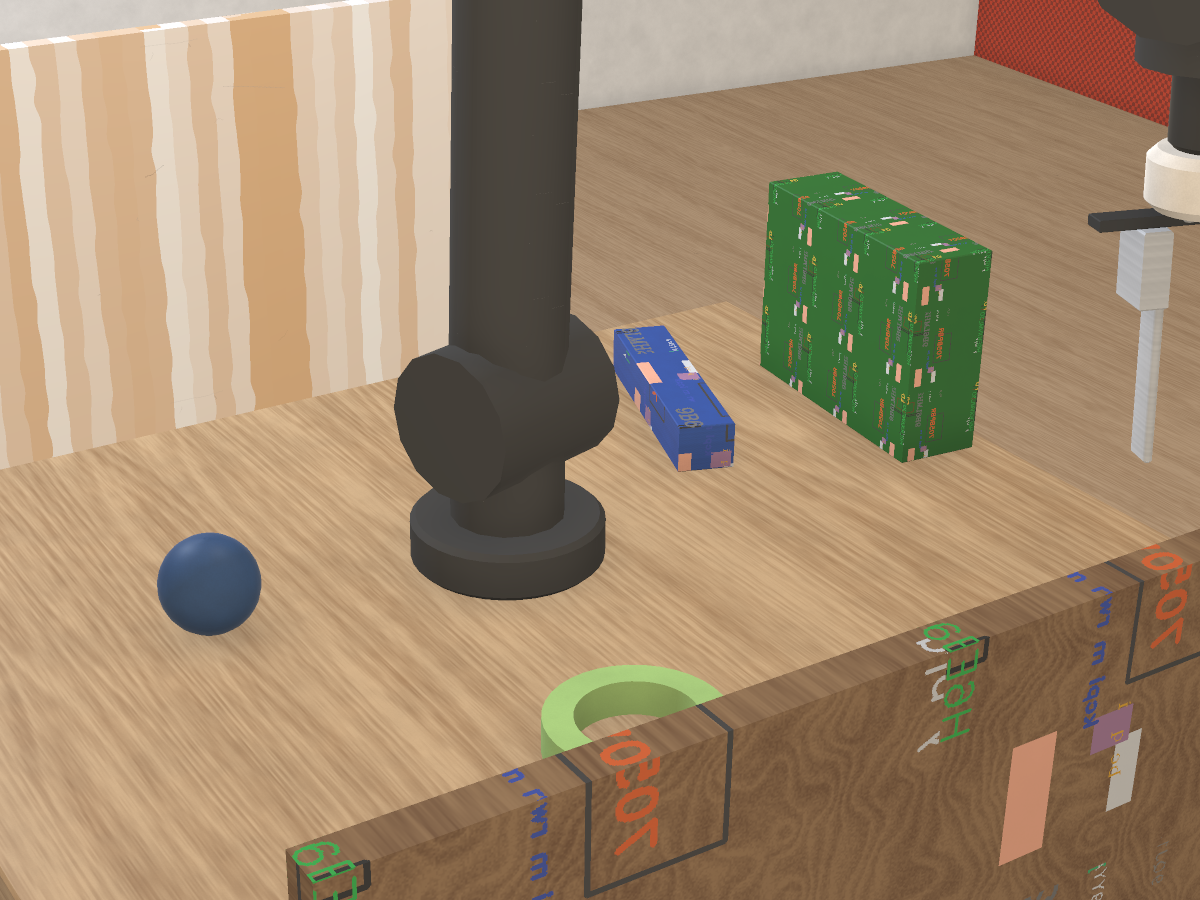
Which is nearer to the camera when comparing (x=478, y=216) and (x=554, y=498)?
(x=478, y=216)

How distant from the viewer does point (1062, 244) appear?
4155 mm

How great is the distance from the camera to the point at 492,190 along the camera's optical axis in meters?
1.268

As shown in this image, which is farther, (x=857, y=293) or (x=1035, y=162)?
(x=1035, y=162)

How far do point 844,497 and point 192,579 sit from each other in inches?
19.72

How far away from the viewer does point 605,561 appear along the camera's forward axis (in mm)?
1421

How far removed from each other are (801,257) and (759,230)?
8.473ft

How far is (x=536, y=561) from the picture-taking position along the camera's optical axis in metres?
1.356

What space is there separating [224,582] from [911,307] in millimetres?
559

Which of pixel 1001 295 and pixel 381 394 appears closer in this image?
pixel 381 394

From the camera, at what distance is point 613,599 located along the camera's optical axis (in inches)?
54.05

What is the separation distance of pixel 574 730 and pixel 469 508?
0.788 ft

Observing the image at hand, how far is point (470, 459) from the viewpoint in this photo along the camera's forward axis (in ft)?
4.375

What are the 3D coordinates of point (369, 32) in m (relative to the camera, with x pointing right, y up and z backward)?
(-0.220, 0.399, -1.938)

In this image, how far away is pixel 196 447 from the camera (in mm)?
1577

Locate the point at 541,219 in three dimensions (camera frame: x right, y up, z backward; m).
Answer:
(-0.037, 0.146, -1.280)

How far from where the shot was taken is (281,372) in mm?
2025
